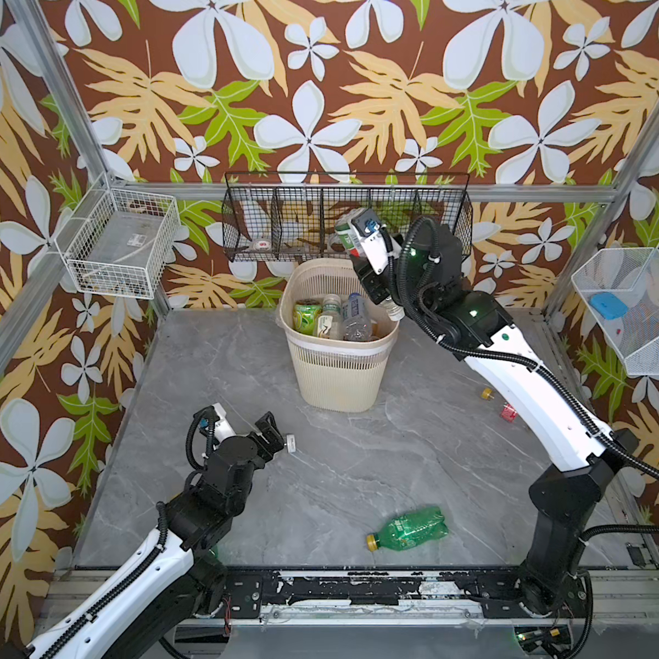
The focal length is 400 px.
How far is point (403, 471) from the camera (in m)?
0.92
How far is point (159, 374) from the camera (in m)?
1.09
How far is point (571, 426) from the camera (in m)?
0.46
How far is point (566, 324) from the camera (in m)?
1.19
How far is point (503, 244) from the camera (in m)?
1.08
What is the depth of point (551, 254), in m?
1.10
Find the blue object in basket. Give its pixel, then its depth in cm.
(607, 304), 87.4 cm
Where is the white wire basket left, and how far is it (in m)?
(118, 241), 0.870 m
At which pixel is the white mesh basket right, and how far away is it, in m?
(658, 314), 0.834 m
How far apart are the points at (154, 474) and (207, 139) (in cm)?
75.0
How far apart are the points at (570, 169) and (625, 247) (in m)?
0.22
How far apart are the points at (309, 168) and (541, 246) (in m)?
0.65
